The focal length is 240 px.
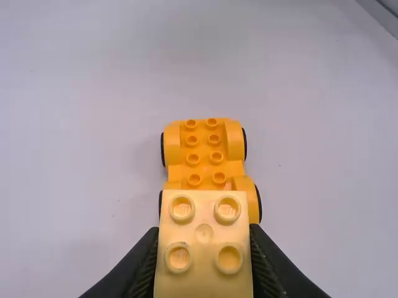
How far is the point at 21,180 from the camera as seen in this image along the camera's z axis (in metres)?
0.18

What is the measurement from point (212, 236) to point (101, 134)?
0.530 feet

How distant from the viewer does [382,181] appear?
0.597 ft

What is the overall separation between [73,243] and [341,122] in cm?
23.3

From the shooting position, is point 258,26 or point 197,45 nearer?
point 197,45

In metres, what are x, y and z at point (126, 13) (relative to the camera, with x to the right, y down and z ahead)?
(-0.107, -0.192, 0.335)

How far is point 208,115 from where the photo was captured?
222 mm

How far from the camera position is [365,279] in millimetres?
144

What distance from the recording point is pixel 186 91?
0.24 m

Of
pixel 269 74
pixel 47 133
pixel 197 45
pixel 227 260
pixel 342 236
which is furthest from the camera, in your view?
pixel 197 45

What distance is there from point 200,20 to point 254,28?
0.07 m

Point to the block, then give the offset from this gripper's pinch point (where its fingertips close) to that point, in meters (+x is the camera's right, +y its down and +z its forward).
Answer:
[204,249], offset (0.000, -0.001, -0.013)

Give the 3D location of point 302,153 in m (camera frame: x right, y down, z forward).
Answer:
(0.080, 0.002, 0.197)

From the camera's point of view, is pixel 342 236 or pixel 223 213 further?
pixel 342 236

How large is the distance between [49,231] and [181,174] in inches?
3.78

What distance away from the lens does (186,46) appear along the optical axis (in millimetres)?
287

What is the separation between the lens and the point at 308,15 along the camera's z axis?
33.1 centimetres

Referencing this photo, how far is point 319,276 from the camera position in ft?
0.47
